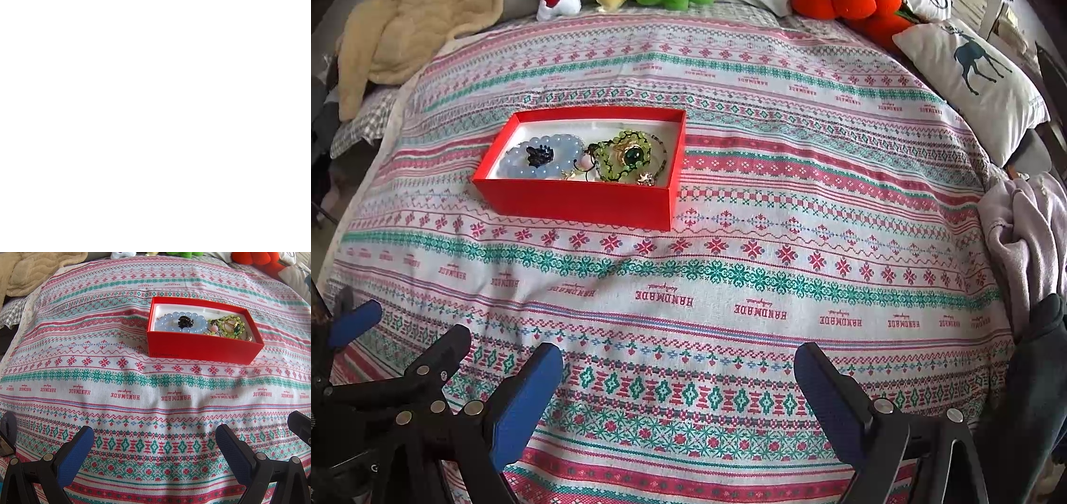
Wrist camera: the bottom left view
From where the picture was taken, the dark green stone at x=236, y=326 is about 19.1 cm away.
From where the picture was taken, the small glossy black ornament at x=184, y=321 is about 19.3 cm away.
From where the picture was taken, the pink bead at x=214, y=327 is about 19.7 cm away.
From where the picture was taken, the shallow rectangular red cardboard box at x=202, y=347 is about 19.0 cm away.
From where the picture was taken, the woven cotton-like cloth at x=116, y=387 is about 19.6 cm away.
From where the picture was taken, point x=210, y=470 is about 13.7 cm away.
